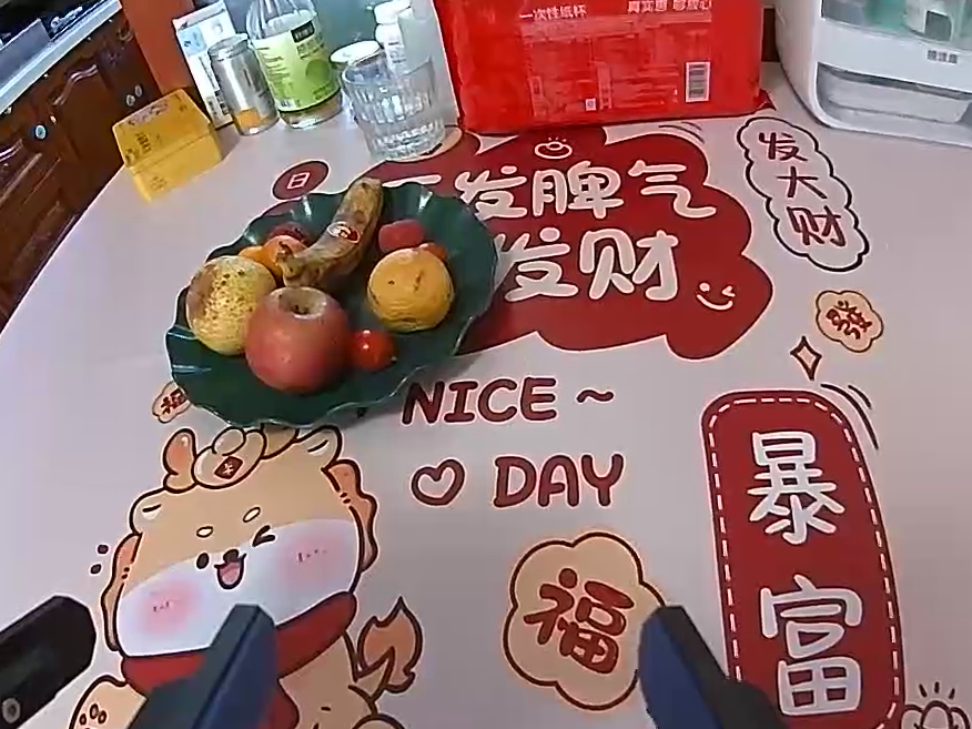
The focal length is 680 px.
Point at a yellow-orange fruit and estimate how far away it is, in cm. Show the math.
Location: (408, 289)
Opposite edges: (365, 297), (453, 283)
Size in the image = √((453 - 365)² + (297 - 283)²) = 89 px
Real size ≈ 5.5 cm
Distance = focal length × real size / size in the image = 680 × 5.5 / 89 = 42.0 cm
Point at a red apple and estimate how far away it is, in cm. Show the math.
Location: (295, 338)
Opposite edges: (299, 285), (299, 394)
Size in the image = 394 - 285 = 109 px
Real size ≈ 6.8 cm
Distance = focal length × real size / size in the image = 680 × 6.8 / 109 = 42.4 cm
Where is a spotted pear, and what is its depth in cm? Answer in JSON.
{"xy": [231, 303], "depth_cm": 42.4}
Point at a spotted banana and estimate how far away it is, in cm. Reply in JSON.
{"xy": [340, 242], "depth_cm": 45.9}
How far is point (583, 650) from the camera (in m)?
0.309
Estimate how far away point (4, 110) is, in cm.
121.0
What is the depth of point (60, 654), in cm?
12.5
